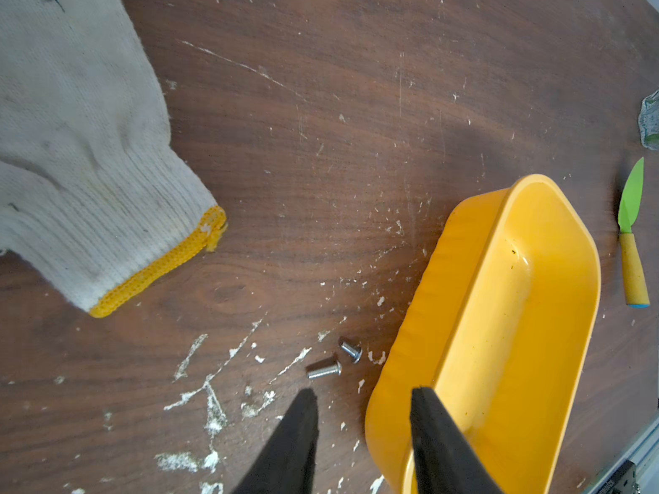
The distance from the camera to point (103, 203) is 14 cm.
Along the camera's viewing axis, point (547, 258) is 26 cm out.
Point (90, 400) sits 15 cm from the camera.
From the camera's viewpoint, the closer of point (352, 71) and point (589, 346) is point (352, 71).
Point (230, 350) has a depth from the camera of 18 cm.
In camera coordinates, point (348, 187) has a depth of 20 cm.
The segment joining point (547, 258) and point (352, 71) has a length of 24 cm.
